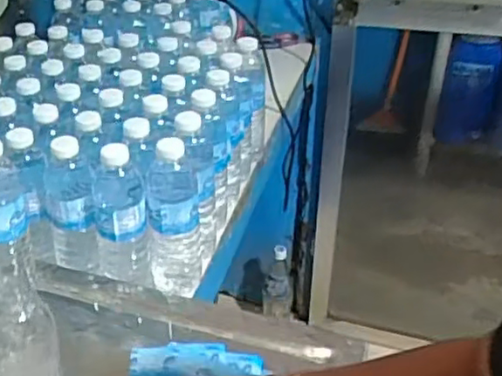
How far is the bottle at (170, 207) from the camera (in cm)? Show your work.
Endpoints: (169, 137), (177, 295)
Actual size ≈ 18.7 cm
Size in pixels = √((177 - 169)² + (295 - 137)²) = 158 px
Focal length ≈ 630 px
Distance from the camera = focal length × actual size / size in pixels = 630 × 18.7 / 158 = 74.6 cm
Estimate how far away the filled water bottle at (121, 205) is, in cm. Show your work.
Endpoints: (115, 142), (126, 283)
Actual size ≈ 16.6 cm
Size in pixels = √((126 - 115)² + (283 - 142)²) = 141 px
Distance from the camera = focal length × actual size / size in pixels = 630 × 16.6 / 141 = 74.2 cm
